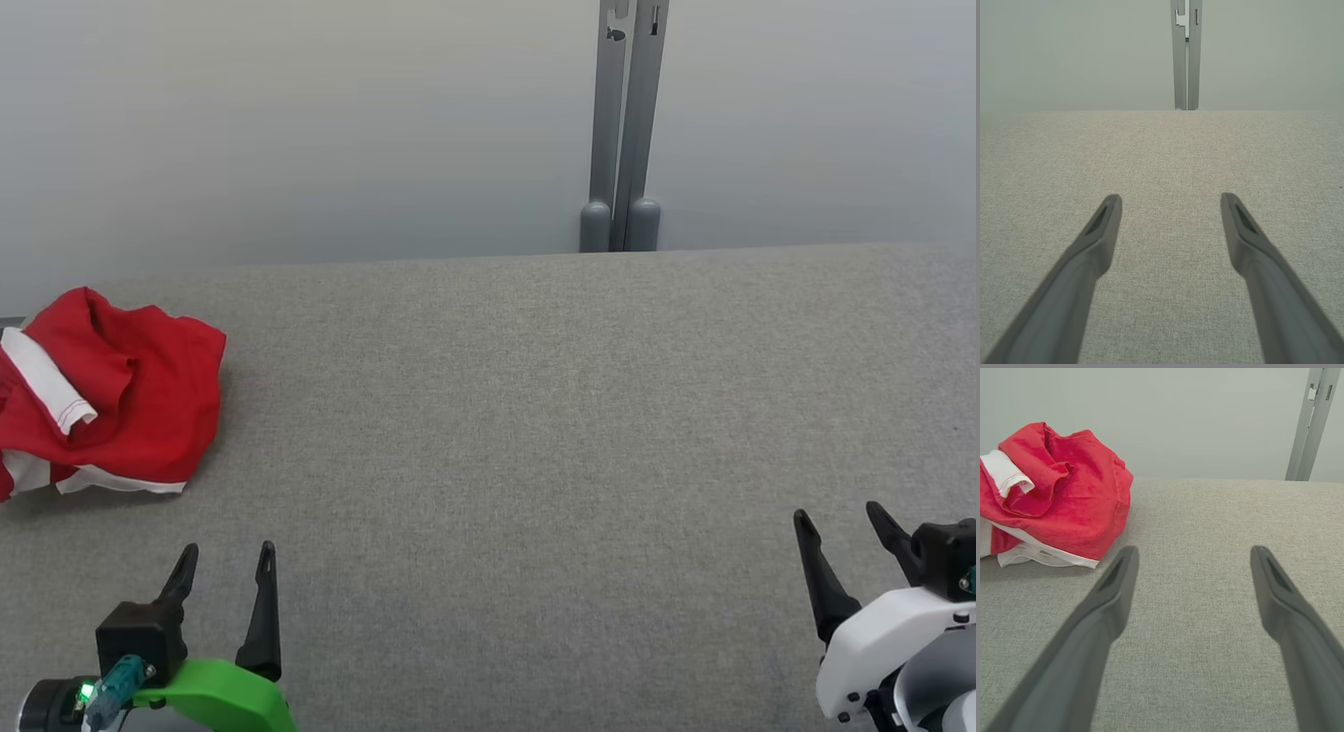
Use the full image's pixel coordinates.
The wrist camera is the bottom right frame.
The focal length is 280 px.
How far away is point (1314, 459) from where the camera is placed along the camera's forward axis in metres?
0.754

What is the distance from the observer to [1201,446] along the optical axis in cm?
75.2

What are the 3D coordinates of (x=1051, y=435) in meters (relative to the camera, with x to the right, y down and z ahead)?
(-0.127, -0.132, 0.328)

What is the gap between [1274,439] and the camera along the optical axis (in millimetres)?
729

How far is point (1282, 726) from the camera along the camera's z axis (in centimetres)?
18.3

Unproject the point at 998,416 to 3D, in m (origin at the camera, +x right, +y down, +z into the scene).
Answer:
(-0.424, -0.348, 0.739)

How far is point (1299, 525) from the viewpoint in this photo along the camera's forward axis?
34.8cm

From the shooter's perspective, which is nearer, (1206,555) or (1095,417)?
(1206,555)

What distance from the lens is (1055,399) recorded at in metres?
0.707

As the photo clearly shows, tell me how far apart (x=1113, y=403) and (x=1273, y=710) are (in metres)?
0.735

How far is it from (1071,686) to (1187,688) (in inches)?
6.33

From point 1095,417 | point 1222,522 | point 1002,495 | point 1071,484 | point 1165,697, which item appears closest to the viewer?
point 1165,697

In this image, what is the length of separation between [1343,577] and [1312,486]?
0.837 feet

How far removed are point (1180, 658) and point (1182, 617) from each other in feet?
0.121

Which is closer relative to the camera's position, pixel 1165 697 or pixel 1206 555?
pixel 1165 697

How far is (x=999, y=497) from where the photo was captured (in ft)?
0.808

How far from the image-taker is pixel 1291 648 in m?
0.070
